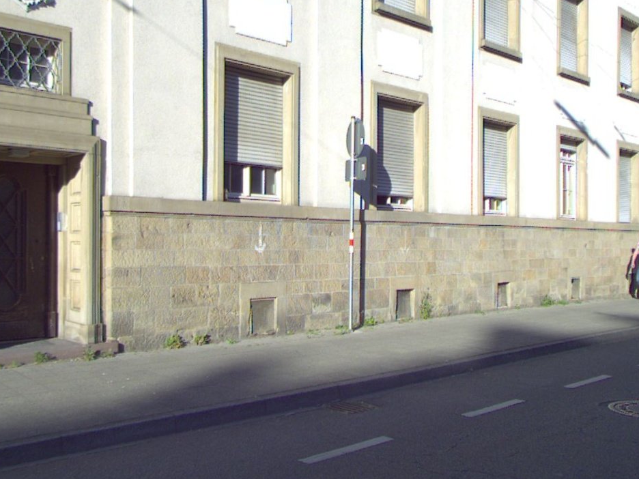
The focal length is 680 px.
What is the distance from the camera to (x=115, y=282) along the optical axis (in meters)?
8.16

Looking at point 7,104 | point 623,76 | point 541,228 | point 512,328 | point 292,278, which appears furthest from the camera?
point 623,76

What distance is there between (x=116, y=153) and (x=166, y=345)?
2430mm

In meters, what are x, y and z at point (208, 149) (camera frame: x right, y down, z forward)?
(-1.53, -1.20, 9.23)

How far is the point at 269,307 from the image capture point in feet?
32.9

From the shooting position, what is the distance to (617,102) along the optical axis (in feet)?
59.1

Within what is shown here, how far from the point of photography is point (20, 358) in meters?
7.26

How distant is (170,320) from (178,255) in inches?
32.1

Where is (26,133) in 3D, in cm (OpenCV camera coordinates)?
(-329, -114, 740)

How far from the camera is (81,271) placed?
8.11 metres

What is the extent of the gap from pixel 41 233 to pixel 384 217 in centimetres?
562

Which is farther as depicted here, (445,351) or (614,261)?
(614,261)

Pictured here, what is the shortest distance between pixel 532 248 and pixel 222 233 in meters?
8.26

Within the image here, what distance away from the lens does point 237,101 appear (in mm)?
9797

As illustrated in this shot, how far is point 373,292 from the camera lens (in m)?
11.4

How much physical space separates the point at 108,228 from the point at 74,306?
1.05m

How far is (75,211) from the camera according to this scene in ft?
27.2

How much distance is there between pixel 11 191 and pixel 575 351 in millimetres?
7900

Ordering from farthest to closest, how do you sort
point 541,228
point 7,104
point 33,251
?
point 541,228 > point 33,251 > point 7,104

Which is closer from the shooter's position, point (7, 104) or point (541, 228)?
point (7, 104)

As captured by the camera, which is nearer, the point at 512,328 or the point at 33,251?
the point at 33,251

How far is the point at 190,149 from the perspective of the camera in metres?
8.93

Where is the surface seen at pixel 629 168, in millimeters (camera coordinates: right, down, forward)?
(8465, -1879, 19160)
